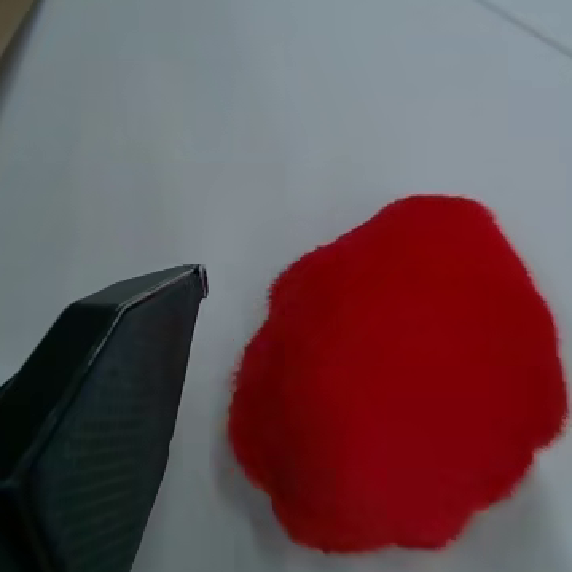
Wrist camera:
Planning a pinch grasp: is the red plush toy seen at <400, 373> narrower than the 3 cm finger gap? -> no
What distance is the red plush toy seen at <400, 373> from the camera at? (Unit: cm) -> ~10.9 cm
